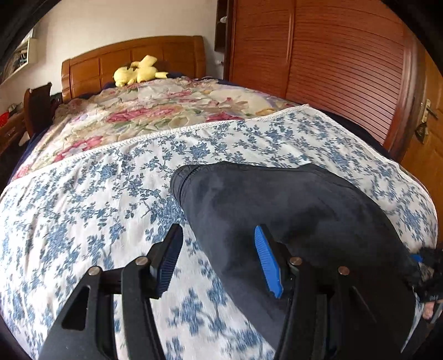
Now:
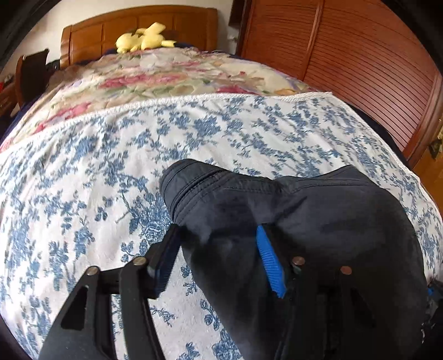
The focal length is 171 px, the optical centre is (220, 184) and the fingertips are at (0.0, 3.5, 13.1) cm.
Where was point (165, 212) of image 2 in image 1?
[174, 209]
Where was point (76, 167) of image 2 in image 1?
[103, 186]
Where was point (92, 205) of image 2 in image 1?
[122, 209]
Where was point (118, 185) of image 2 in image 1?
[140, 196]
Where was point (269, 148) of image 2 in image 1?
[247, 161]
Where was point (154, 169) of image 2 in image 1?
[164, 183]
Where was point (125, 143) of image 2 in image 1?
[140, 167]
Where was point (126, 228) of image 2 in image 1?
[148, 220]
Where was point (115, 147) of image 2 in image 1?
[132, 171]
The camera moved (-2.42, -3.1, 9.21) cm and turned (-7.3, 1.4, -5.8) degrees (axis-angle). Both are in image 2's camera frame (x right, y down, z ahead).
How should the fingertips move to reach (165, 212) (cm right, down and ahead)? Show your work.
Match in image 1: (174, 209)
Lens distortion: small
Corrected for the turn = (174, 209) rotated by (7.3, -1.4, 5.8) degrees = (169, 182)
Parallax in y = 182 - 212 = -30 px
Pixels from centre = 182 - 184 = -2 px
Depth = (focal length * move down - pixels from centre * move ahead) / parallax = (171 * (-3.1) - (-2) * 9.21) / (-30) = (-530.1 - (-18.42)) / (-30) = -511.68 / (-30) = 17.1 cm
Right of the camera: about -5.8 cm
Down from the camera: about 3.0 cm
From the fingertips = (right, down, depth) - fingertips = (-5.8, 3.0, 17.1) - (0.0, 3.5, 13.1) = (-5.8, -0.5, 4.0) cm
If I closed now, would that point be between the fingertips? no
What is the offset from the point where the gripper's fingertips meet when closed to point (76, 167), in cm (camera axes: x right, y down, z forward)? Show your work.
Match in image 1: (103, 186)
Lens distortion: too large to triangulate
Depth by eye: about 18.9 cm
Right of the camera: about -21.9 cm
Down from the camera: about -2.5 cm
From the fingertips = (right, down, depth) - fingertips = (-21.9, -2.5, 18.9) - (0.0, 3.5, 13.1) = (-21.9, -6.0, 5.8) cm
If I closed now, would that point be between the fingertips? no
